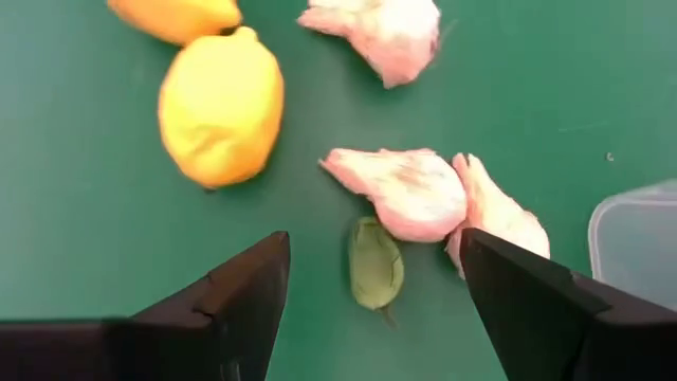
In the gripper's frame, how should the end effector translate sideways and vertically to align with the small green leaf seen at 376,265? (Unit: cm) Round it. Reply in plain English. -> In the gripper's own frame, pointing the fingers straight at the small green leaf seen at 376,265 calls for a shift of 1 centimeter right and 4 centimeters down.
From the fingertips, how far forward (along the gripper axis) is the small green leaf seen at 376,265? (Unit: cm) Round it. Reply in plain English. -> Measured along the approach axis, the fingertips are short of the small green leaf seen at 376,265 by 5 centimeters.
